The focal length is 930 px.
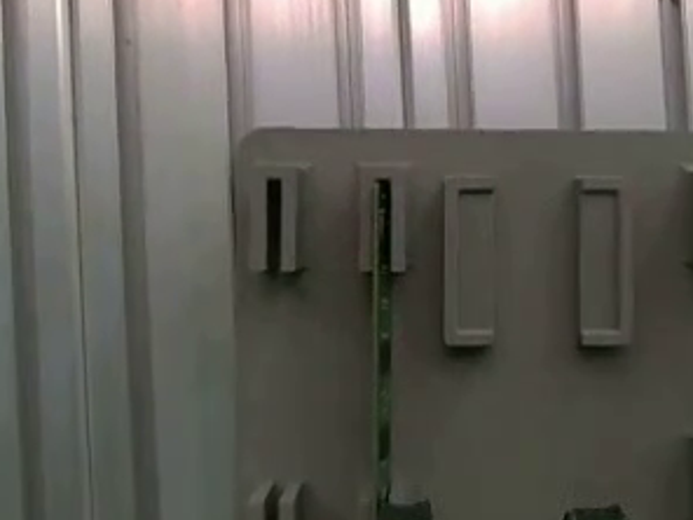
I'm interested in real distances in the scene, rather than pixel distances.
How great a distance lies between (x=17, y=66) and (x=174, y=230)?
0.272 ft

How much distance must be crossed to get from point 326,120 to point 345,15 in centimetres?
4.1

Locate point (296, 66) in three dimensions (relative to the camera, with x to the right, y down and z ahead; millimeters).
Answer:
(-18, -70, 335)

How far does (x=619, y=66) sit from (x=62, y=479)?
0.248 m

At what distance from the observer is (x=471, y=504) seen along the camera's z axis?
330mm

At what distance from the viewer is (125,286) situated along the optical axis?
34.3cm

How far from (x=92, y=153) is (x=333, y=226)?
0.091 m

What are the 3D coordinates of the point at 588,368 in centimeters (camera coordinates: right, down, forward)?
(8.6, 3.9, 32.6)

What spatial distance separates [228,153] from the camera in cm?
33.8

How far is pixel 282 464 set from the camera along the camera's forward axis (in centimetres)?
33.4

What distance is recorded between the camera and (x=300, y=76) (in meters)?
0.335

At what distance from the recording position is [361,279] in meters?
0.329

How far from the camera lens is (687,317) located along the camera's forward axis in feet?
1.059

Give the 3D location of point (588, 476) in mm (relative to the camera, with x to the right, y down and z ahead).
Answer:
(86, 77, 327)

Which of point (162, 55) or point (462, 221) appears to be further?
point (162, 55)

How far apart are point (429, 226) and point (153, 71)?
0.114 meters

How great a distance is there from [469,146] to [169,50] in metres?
0.114

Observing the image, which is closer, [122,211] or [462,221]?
[462,221]

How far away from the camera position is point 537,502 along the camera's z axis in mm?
329

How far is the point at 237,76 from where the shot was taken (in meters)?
0.340
